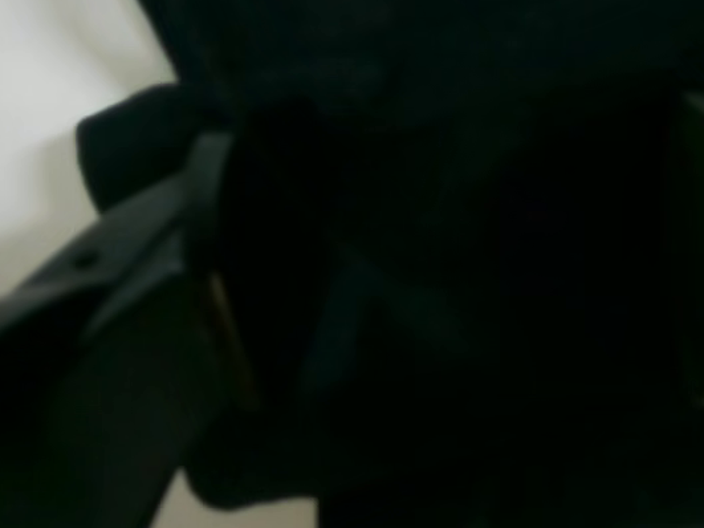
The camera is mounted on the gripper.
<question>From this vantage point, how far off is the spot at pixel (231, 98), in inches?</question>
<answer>The spot at pixel (231, 98) sits about 4.7 in away.</answer>
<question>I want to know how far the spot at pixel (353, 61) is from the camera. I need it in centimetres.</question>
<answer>It's 11.4 cm away.</answer>
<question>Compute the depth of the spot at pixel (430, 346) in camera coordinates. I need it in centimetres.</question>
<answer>12.4 cm.</answer>
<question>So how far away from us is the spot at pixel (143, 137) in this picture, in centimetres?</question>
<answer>The camera is 12.7 cm from the spot at pixel (143, 137).</answer>
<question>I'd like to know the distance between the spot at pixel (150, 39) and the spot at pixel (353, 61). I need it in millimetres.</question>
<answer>About 35 mm, straight-line.</answer>
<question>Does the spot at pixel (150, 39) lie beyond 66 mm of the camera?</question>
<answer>Yes.</answer>
